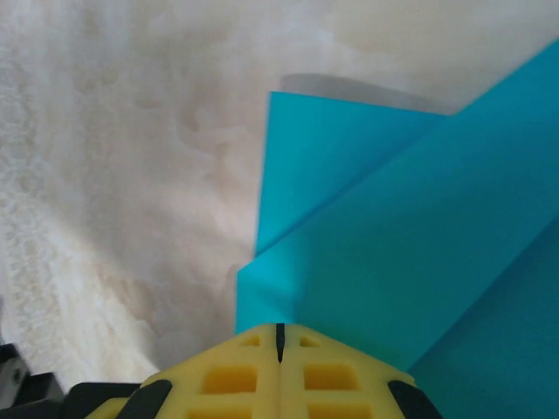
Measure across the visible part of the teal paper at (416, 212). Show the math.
True size ≈ 3.2 cm
Edges: (383, 167), (478, 296)
Size in the image = √((478 − 383)² + (296 − 167)²) = 160 px
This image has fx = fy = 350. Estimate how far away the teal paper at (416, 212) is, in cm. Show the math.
Depth = focal length × true size / size in the image = 350 × 3.2 / 160 = 7.0 cm
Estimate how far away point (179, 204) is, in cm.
14.5
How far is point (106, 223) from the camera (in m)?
0.201
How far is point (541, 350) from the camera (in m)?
0.064
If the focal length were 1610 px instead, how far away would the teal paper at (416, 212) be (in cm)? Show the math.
Depth = focal length × true size / size in the image = 1610 × 3.2 / 160 = 32.2 cm
